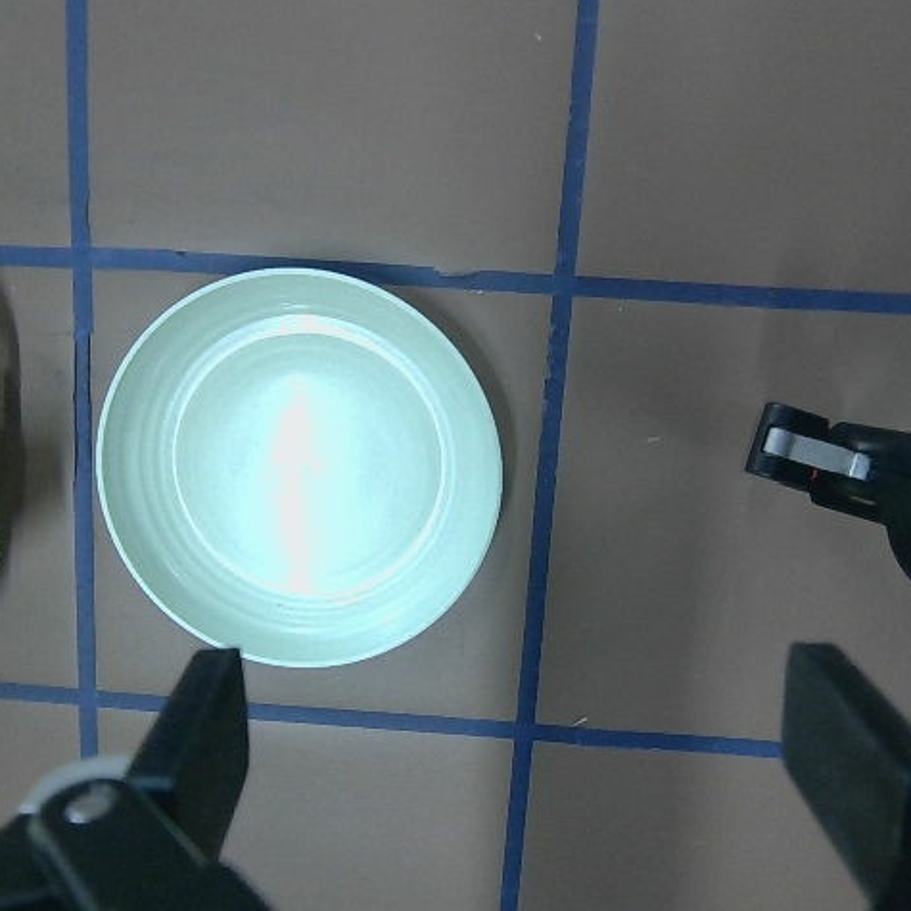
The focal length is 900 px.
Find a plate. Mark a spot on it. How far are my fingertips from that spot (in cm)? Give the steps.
Where the fingertips would meet: at (513, 665), depth ~ 15.9 cm
Plate: at (300, 451), depth ~ 45.3 cm
Ahead = object depth - fingertip depth = 45.3 - 15.9 = 29.4 cm
Right of the fingertips ~ -8.6 cm
Down from the fingertips ~ -3.7 cm
Straight-line distance = sqrt(ahead**2 + right**2 + down**2) = sqrt(29.4**2 + (-8.6)**2 + (-3.7)**2) = 30.9 cm
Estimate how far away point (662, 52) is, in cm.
41.7
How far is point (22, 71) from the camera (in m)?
0.43
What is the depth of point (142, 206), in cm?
44.1
